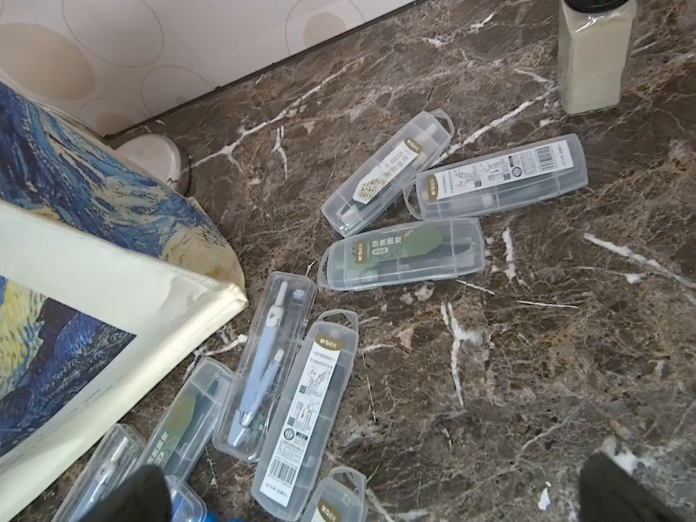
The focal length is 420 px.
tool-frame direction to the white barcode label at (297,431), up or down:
down
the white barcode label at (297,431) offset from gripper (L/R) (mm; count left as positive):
56
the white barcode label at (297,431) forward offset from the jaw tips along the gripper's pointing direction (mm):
152
